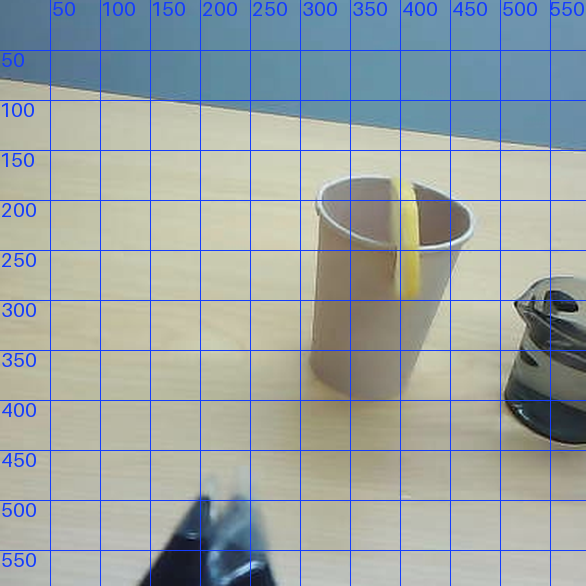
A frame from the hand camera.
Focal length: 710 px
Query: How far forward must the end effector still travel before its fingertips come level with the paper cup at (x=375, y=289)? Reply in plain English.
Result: Around 19 cm forward.
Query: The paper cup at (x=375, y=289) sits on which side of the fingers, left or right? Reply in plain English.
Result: For the paper cup at (x=375, y=289), it's right.
